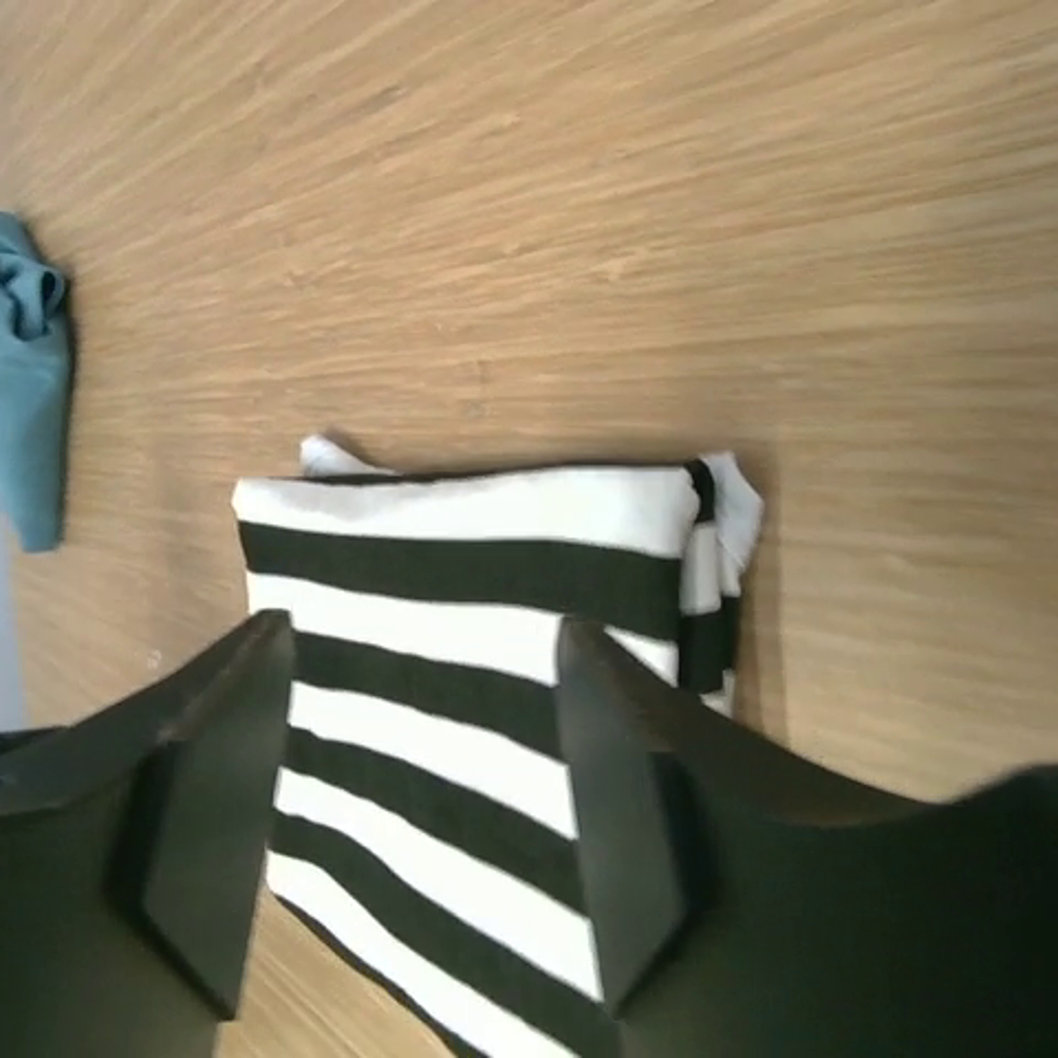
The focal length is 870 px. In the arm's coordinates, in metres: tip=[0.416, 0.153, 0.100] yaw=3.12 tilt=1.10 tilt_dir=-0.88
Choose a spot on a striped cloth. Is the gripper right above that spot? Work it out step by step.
Striped cloth: at (424, 836)
Going straight down, the gripper lands at: (661, 586)
Offset right in the picture ~ -0.087 m
Offset up in the picture ~ -0.094 m
Picture right, in the arm's axes = (cos(yaw), sin(yaw)) = (cos(3.12), sin(3.12)) = (-1.000, 0.022)
Picture up, in the arm's axes = (-sin(yaw), cos(yaw)) = (-0.022, -1.000)
Move = offset right * picture right + offset up * picture up = -0.087 * (-1.000, 0.022) + (-0.094) * (-0.022, -1.000) = (0.089, 0.092) m
New position = tip + move = (0.416, 0.153) + (0.089, 0.092) = (0.505, 0.245) m
Distance to move = sqrt(0.089**2 + 0.092**2) = 0.128 m
Lined up (within 0.02 m)? 0.128 >= 0.02, so no
